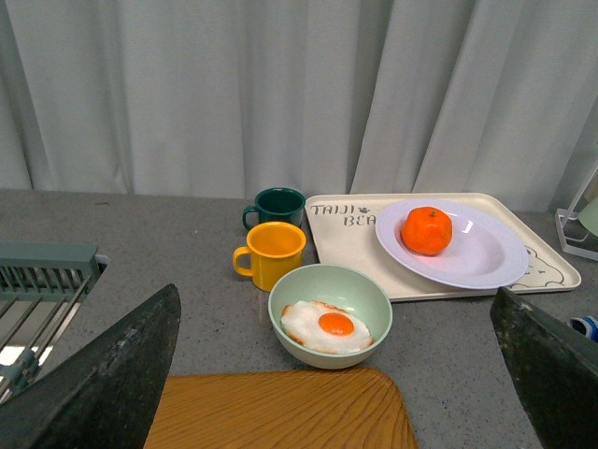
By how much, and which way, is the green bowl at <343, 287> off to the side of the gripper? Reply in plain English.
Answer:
0.045m to the right to line up with the green bowl at <343, 287>.
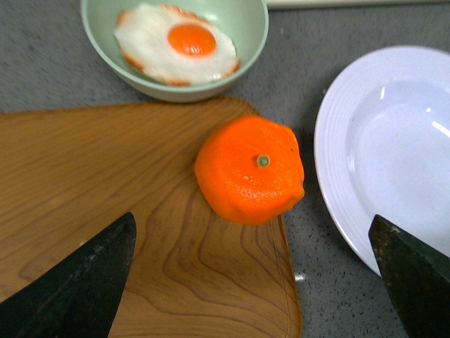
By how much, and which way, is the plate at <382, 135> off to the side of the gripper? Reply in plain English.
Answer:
0.135m to the right to line up with the plate at <382, 135>.
